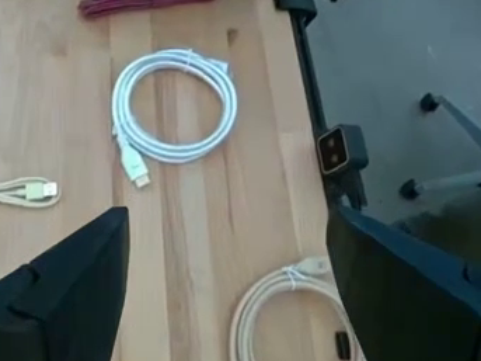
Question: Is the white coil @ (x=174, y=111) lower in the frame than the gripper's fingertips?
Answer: No.

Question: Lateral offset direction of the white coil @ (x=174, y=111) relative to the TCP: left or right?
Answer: Left, as far as I can tell.

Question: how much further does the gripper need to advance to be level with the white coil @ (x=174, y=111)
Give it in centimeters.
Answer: The white coil @ (x=174, y=111): 37.7 cm.

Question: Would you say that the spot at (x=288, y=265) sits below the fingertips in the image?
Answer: Yes.

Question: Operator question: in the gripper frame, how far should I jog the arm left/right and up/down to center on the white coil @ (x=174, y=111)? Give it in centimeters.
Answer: Move the gripper 2.2 cm left and 8.1 cm down.

